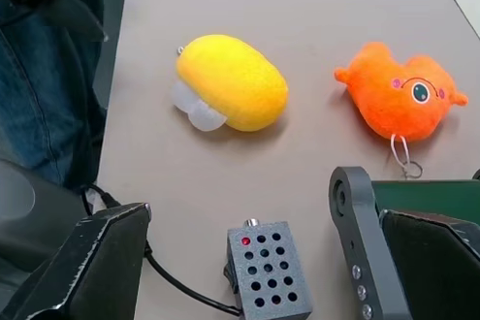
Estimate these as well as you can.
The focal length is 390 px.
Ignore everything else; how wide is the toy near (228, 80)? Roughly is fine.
0.09m
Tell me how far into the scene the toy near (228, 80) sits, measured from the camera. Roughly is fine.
0.29m
